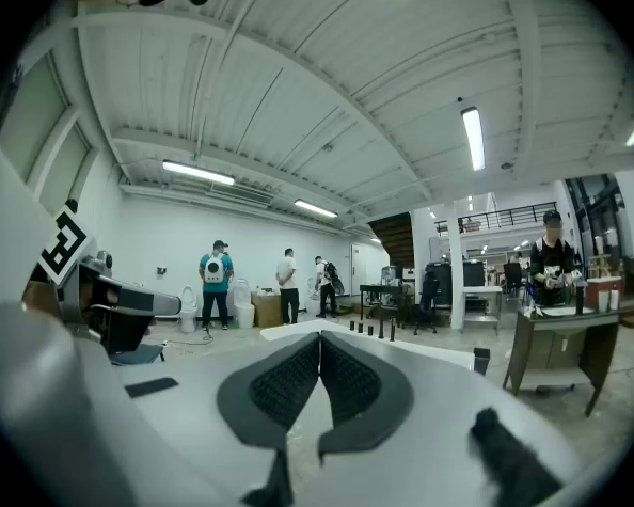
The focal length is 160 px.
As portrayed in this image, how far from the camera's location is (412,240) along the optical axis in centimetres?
470.5

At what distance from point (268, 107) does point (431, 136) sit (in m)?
2.153

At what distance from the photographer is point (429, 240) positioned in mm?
4396

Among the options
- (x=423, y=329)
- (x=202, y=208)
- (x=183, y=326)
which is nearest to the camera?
(x=183, y=326)

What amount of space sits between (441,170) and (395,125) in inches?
58.45

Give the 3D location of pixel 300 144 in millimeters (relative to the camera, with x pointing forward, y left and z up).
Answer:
(2064, 245, 1570)

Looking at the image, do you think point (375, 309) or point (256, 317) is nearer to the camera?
point (256, 317)

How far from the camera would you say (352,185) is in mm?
3187

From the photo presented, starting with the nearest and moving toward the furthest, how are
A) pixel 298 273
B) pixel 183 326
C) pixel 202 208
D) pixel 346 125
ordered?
1. pixel 346 125
2. pixel 183 326
3. pixel 202 208
4. pixel 298 273

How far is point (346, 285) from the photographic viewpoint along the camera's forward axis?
6.043m

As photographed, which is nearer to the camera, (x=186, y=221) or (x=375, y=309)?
(x=186, y=221)

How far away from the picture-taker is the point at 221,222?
354.3cm

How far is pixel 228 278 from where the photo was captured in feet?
9.638

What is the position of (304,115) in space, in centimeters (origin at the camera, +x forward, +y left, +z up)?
(158.4, 15.6, 164.8)

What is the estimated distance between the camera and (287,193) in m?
3.576

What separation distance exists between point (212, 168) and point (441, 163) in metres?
4.054

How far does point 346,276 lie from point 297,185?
4.122 metres

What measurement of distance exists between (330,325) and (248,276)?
2870 mm

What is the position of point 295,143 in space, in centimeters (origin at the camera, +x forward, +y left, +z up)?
(206.0, 32.3, 158.8)

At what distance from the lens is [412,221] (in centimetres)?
376.1

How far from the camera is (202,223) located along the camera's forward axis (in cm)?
325.6

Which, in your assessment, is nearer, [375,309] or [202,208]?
[202,208]

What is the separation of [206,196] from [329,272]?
3.384 meters
